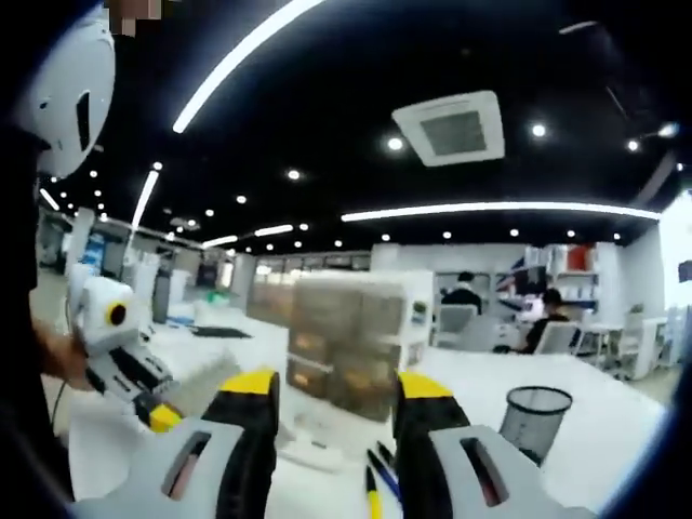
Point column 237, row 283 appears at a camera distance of 5.747 m.
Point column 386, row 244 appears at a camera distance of 6.068 m.
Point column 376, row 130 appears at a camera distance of 2.150 m.
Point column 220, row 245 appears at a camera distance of 5.740 m.
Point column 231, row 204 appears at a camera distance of 4.448 m.
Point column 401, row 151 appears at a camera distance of 2.469 m.
